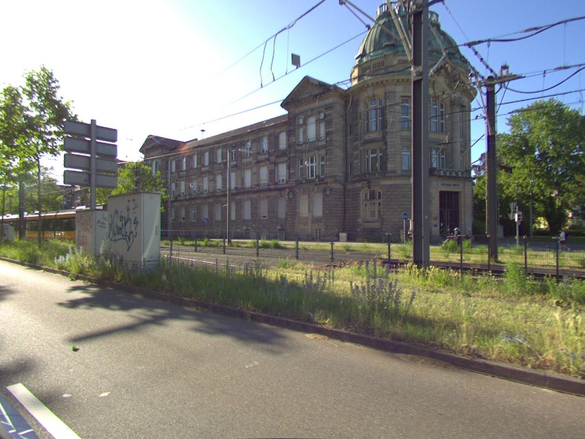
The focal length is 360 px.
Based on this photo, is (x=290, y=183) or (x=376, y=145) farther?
(x=290, y=183)

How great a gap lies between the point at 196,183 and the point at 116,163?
4946 cm

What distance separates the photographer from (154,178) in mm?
60378

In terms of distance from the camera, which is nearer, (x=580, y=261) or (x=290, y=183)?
(x=580, y=261)

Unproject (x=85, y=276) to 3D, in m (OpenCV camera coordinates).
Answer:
(-5.56, 1.49, 9.69)

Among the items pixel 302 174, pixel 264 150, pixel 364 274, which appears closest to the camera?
pixel 364 274

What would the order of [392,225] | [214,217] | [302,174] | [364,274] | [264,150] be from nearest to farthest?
[364,274]
[392,225]
[302,174]
[264,150]
[214,217]

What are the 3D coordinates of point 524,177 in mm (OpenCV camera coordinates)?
(36840, -6551, 58797)

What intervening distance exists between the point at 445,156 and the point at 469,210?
6565 mm

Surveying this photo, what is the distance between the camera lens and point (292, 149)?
46.4 metres

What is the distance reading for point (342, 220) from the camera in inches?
1679

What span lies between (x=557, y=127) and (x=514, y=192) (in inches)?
453

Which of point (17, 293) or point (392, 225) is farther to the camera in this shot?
point (392, 225)

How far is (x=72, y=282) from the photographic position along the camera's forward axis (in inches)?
361

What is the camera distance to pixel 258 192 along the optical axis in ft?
169

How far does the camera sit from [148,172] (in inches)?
2360

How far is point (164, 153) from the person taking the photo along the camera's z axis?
226ft

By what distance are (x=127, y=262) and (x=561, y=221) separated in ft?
224

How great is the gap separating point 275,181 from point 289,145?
18.2 ft

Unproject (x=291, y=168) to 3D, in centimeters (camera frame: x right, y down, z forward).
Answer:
(-10, -636, 4646)

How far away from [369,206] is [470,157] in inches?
547

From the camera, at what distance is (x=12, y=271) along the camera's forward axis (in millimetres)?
11737

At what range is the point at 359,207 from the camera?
41.0 m
